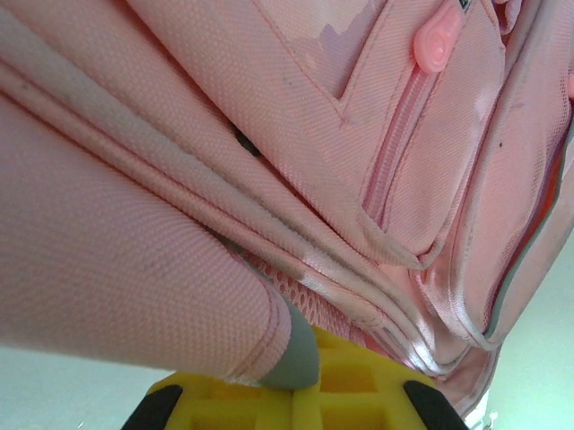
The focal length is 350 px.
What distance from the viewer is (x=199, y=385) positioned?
64 mm

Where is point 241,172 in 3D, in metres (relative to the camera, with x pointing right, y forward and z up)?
(-0.011, 0.082, 0.009)

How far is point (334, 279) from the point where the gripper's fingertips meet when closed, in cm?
2.6

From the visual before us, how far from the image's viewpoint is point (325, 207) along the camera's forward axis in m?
0.104

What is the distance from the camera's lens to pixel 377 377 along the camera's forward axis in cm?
6.7

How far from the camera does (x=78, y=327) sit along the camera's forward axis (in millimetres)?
49

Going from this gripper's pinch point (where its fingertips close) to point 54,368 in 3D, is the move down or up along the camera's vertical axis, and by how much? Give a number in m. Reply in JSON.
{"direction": "down", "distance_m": 0.025}

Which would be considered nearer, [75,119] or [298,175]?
[75,119]

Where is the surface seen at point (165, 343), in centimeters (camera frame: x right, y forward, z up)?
(-1.9, 5.4, -2.0)

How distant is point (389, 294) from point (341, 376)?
0.222ft

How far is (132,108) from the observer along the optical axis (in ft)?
0.212

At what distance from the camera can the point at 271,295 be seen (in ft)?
0.215

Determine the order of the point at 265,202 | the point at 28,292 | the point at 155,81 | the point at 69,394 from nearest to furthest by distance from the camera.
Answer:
the point at 28,292
the point at 155,81
the point at 265,202
the point at 69,394

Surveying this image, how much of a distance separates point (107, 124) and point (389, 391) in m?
0.068

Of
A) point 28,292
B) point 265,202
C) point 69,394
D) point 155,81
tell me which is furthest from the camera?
point 69,394

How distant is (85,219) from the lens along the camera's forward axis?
5.0 cm

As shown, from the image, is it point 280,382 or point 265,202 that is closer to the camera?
point 280,382

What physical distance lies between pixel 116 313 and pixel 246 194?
0.042m

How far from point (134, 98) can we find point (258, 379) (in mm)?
55

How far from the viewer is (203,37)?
0.070 metres

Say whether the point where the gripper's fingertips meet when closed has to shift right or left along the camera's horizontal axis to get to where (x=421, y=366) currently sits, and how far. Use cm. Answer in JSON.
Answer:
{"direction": "right", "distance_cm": 6.4}

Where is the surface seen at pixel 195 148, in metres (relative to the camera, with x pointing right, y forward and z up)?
(-0.019, 0.073, 0.013)

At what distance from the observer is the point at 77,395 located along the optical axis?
14.1 centimetres

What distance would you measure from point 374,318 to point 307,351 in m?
0.073

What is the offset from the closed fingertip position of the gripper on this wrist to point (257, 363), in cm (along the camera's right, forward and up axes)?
(-0.7, -3.4, 0.9)

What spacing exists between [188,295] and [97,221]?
18 millimetres
